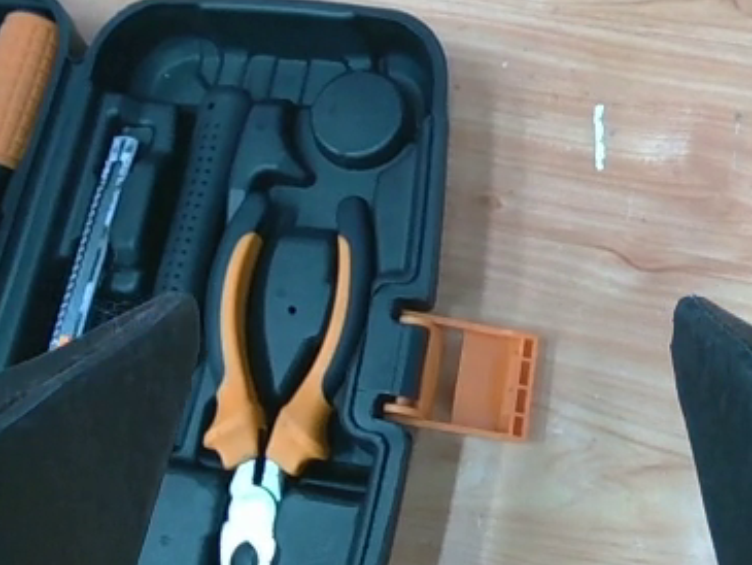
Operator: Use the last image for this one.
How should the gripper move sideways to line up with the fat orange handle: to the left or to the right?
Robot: left
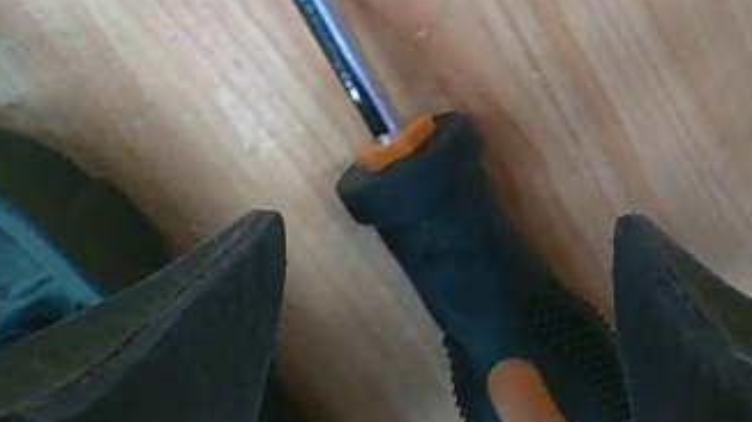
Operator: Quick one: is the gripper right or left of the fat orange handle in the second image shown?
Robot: left
